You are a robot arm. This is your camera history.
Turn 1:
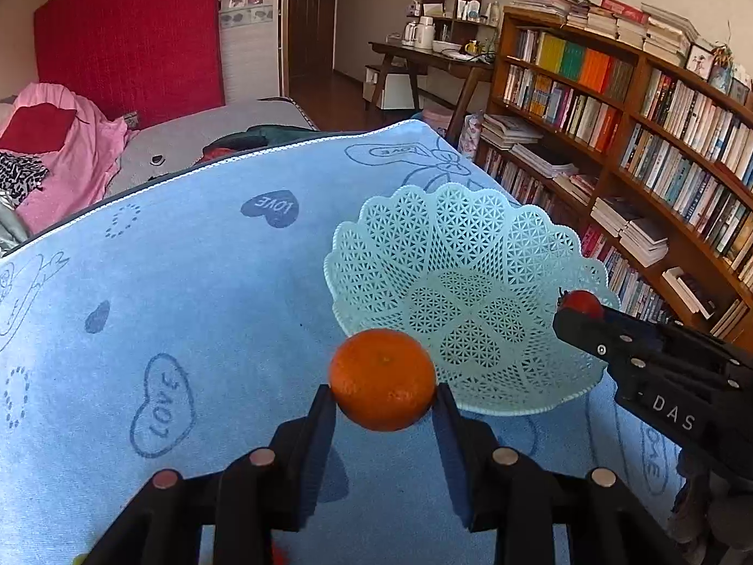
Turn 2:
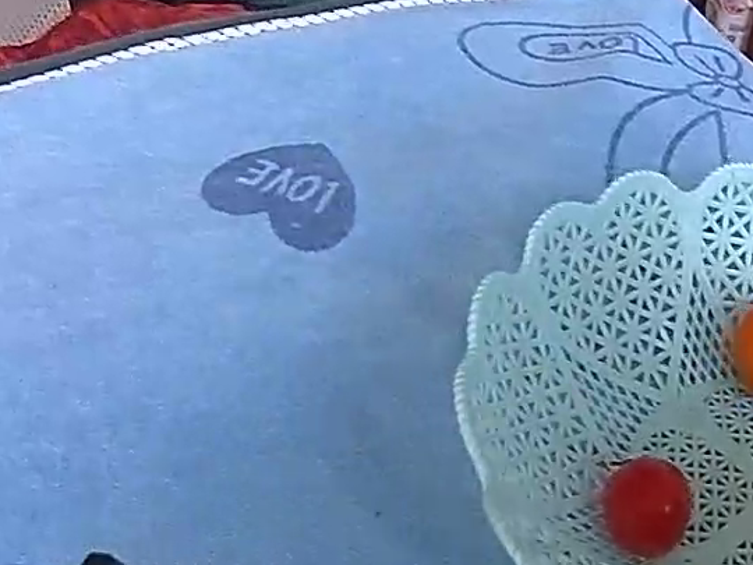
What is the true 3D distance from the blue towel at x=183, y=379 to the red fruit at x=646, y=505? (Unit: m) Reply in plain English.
0.162 m or so.
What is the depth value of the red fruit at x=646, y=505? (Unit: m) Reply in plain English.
The red fruit at x=646, y=505 sits about 0.237 m away.
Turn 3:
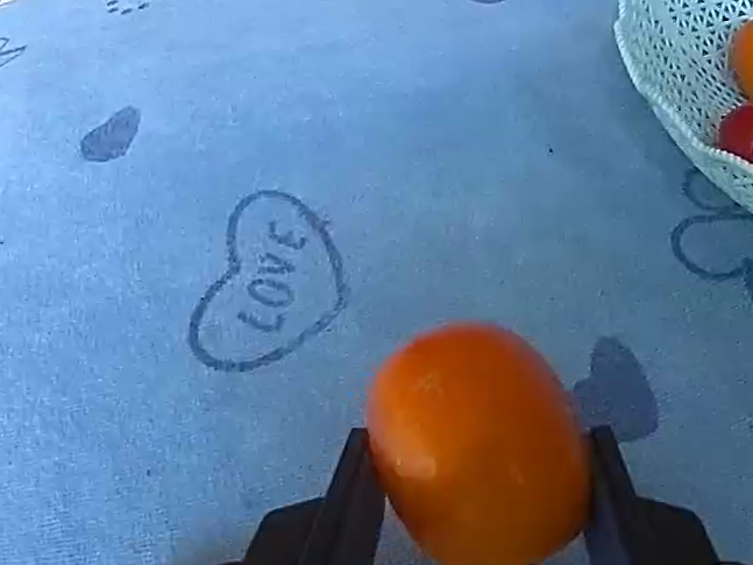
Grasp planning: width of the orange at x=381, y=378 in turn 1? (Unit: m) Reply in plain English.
Around 0.036 m, I'd say.
